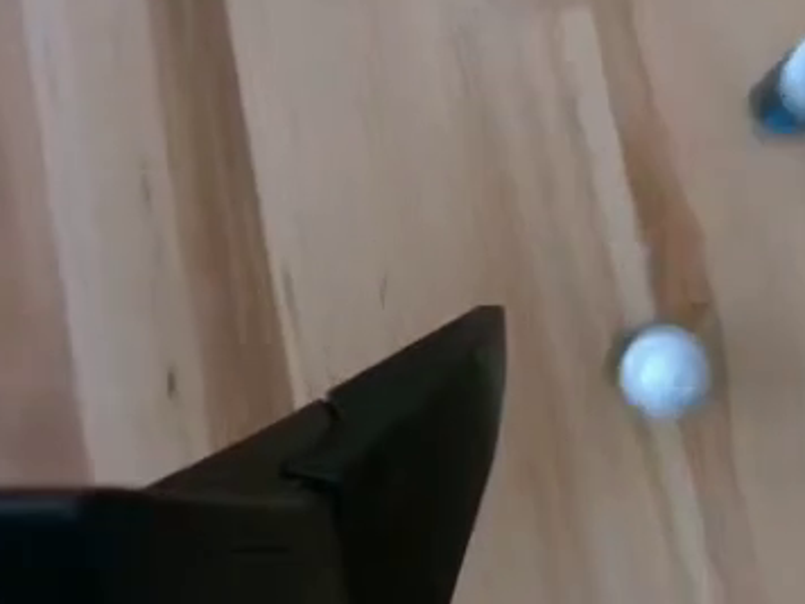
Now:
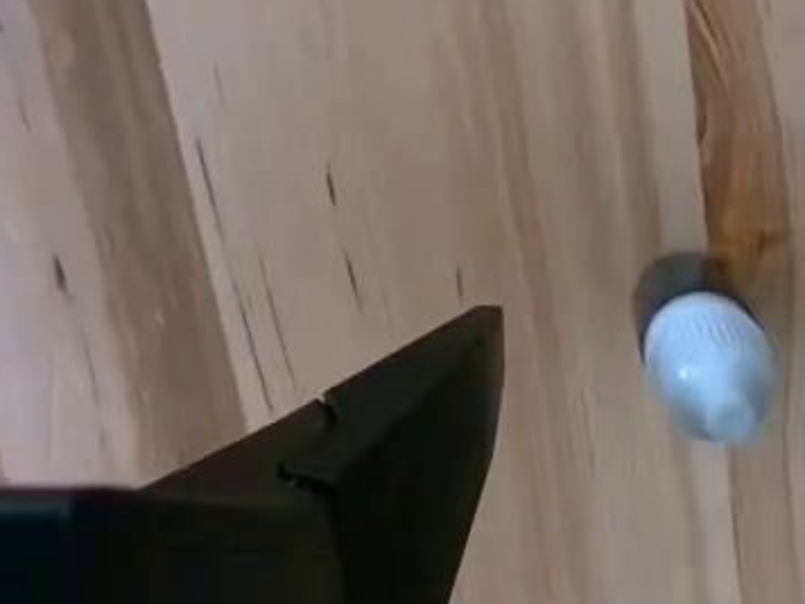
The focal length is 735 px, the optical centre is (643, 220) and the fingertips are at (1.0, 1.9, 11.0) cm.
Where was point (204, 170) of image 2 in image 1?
[289, 297]
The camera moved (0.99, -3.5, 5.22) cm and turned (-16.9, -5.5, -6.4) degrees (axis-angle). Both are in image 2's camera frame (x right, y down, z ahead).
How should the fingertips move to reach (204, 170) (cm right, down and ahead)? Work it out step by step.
Match in image 1: (289, 297)
Lens distortion: small
With the camera's turn undone = (289, 297) rotated by (16.9, 5.5, 6.4) degrees = (372, 44)
Shift in x = 372 - 204 = 168 px
Pixels from centre = 372 - 643 = -271 px
Depth = (focal length * move right - pixels from centre * move ahead) / shift = (735 * 0.99 - (-271) * 5.22) / 168 = (727.65 - (-1414.62)) / 168 = 2142.27 / 168 = 12.8 cm
Right of the camera = (x - centre x) * depth / focal length = (204 - 643) * 12.8 / 735 = -7.6 cm
Down from the camera = (y - centre y) * depth / focal length = (170 - 220) * 12.8 / 735 = -0.9 cm
From the fingertips = (right, down, depth) - fingertips = (-7.6, -0.9, 12.8) - (1.0, 1.9, 11.0) = (-8.6, -2.8, 1.8) cm
Between the fingers? no
